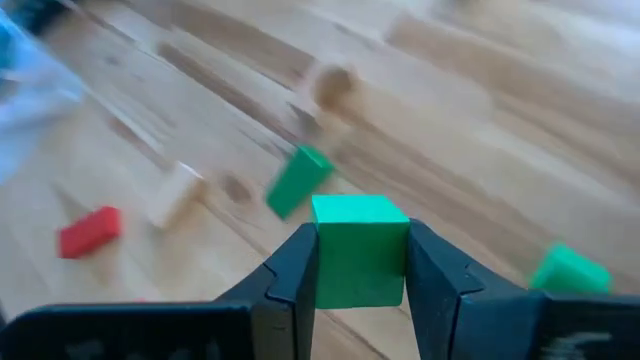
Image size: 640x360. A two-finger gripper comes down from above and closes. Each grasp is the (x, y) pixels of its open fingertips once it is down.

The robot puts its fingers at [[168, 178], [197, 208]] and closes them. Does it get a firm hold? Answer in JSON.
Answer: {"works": true}

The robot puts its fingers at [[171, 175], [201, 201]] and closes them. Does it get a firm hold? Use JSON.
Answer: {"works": true}

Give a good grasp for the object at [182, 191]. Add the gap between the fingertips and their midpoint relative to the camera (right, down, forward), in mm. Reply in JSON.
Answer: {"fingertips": [[154, 193], [204, 206]], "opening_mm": 64, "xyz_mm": [-146, 19, 318]}

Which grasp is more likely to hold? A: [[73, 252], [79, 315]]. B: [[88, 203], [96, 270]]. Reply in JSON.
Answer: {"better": "B", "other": "finger_hits_object"}

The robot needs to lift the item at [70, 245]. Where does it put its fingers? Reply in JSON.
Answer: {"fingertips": [[93, 206], [100, 263]]}

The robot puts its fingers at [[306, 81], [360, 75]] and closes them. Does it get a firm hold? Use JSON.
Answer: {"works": true}

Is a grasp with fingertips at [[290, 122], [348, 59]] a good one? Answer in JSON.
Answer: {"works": true}

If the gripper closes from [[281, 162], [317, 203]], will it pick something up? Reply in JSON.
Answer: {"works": true}

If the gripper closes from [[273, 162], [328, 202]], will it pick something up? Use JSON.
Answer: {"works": true}

